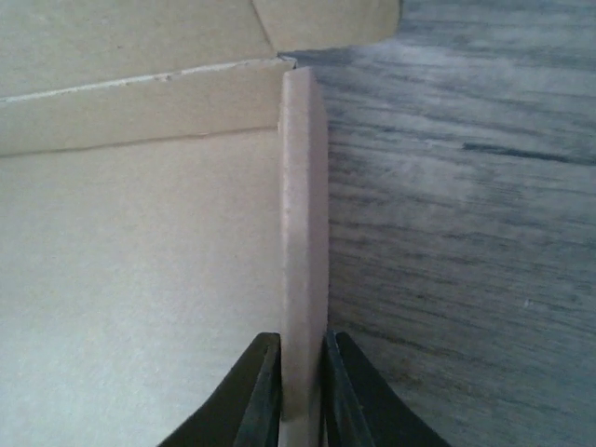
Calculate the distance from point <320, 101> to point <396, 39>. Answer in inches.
About 1.4 inches.
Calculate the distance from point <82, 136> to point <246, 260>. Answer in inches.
About 2.6 inches.
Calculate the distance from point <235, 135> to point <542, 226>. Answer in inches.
About 3.4 inches.
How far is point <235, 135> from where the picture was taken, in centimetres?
About 10.9 centimetres.
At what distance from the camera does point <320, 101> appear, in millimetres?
About 87 millimetres.
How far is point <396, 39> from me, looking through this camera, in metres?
About 0.101 metres.
